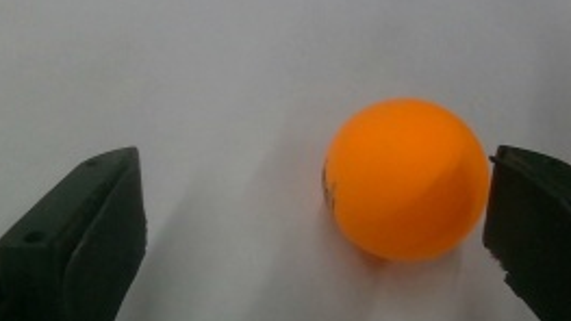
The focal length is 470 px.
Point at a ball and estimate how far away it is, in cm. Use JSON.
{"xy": [407, 178], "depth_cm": 10.2}
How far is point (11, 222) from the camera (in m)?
0.117
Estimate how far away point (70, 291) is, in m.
0.064
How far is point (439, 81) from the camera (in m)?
0.176
